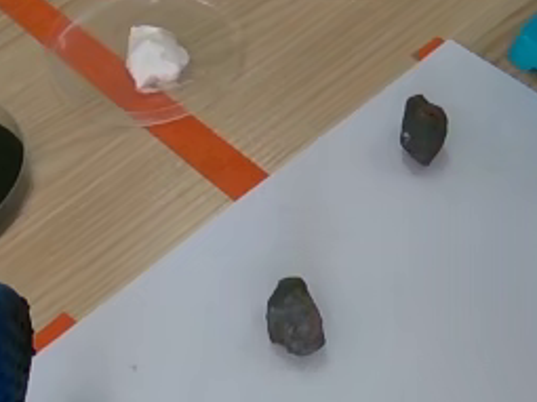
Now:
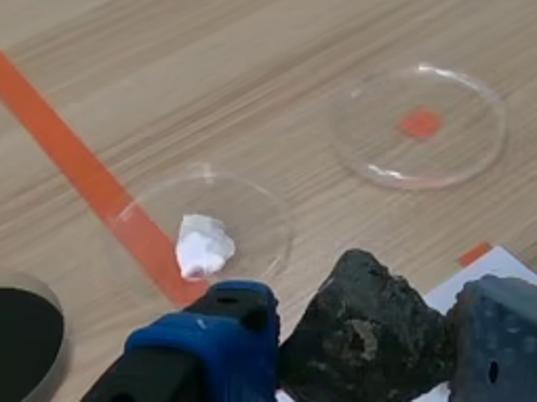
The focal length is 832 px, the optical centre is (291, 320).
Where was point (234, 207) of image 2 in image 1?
[181, 19]
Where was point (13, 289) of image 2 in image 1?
out of view
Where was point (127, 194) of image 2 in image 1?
[64, 16]
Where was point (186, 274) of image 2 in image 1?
[141, 86]
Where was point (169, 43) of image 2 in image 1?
out of view
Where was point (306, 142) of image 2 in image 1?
out of view
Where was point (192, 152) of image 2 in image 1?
out of view
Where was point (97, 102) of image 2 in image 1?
out of view
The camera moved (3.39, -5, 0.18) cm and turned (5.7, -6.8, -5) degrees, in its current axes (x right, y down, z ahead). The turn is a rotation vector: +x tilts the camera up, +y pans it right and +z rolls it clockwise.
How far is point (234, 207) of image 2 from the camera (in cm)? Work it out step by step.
In image 1: (181, 19)
Lens distortion: small
With the camera's turn undone = (181, 19) rotated by (-5.7, 6.8, 5) degrees = (304, 107)
Parallax in y = 107 - 207 = -100 px
Pixels from centre = 107 - 320 = -213 px
Depth = (focal length × move down - pixels from centre × move ahead) / parallax = (832 × (-5) - (-213) × 0.18) / (-100) = (-4160 - (-38.34)) / (-100) = -4121.66 / (-100) = 41.2 cm
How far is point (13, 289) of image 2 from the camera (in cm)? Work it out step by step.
In image 1: out of view, so can't triangulate
Depth ≈ 38.8 cm
